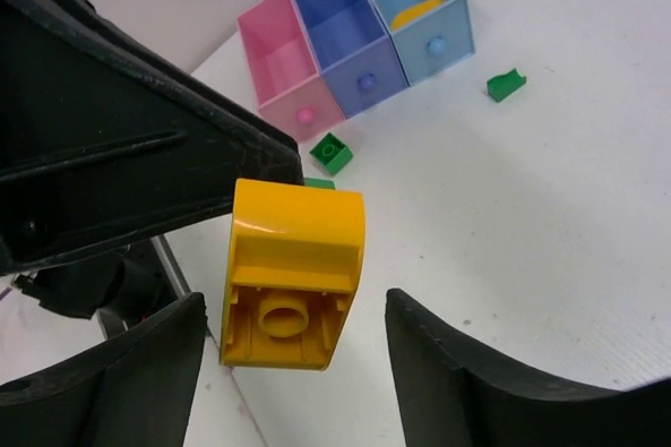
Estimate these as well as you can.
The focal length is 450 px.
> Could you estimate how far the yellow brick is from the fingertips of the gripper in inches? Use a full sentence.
The distance from the fingertips to the yellow brick is 1.7 in.
